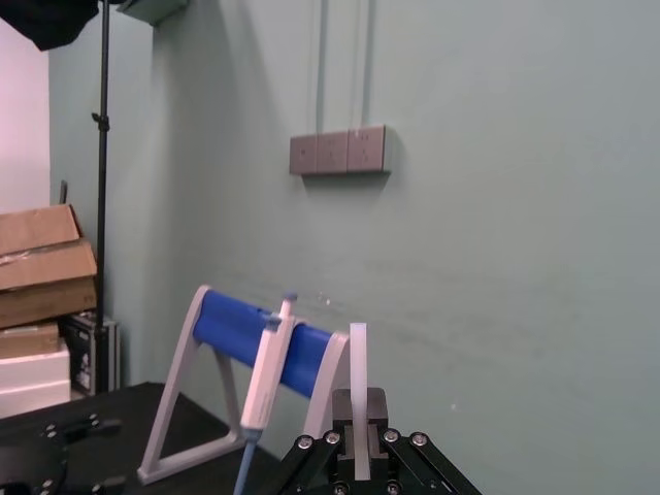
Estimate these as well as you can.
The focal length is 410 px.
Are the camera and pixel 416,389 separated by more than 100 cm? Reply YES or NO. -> NO
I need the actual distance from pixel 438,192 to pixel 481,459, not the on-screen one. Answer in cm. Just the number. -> 47.8
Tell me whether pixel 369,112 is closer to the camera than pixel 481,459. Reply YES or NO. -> NO
